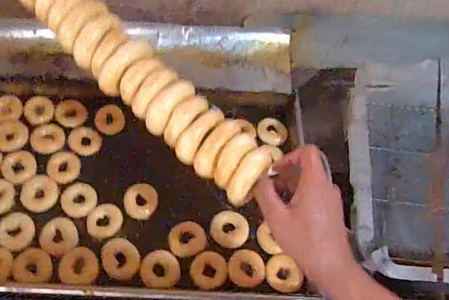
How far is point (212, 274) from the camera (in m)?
0.786
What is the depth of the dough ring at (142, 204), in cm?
85.7
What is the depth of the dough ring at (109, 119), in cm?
95.5
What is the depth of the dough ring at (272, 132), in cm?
96.6
